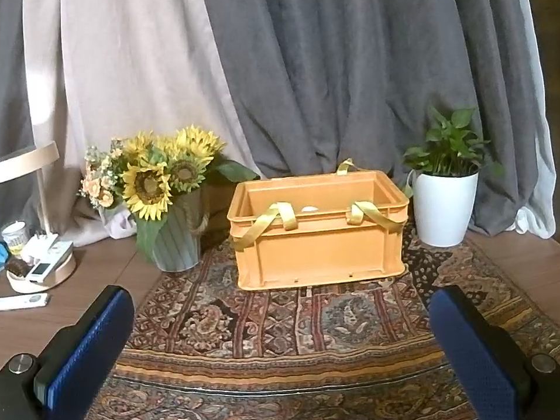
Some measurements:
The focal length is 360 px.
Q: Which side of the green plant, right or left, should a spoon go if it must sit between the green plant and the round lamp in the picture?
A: left
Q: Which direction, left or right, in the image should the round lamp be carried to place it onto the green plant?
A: right
